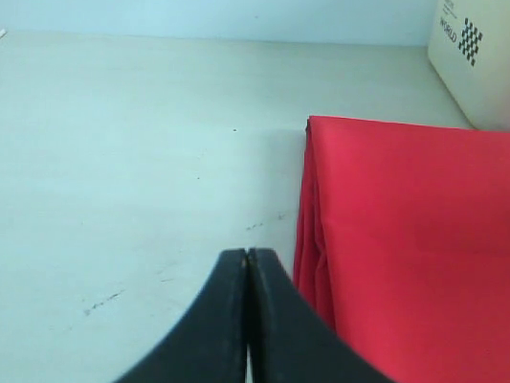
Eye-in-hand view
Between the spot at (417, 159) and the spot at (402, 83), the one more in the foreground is the spot at (417, 159).
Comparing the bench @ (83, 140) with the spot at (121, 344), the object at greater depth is the bench @ (83, 140).
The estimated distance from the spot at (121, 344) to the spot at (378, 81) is 40.5 centimeters.
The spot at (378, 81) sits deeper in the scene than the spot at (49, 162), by 12.6 centimeters.
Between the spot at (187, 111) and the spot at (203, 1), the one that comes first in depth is the spot at (187, 111).
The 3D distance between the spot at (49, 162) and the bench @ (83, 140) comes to 3.9 centimeters.
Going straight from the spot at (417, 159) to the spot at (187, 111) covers 23.3 centimeters.
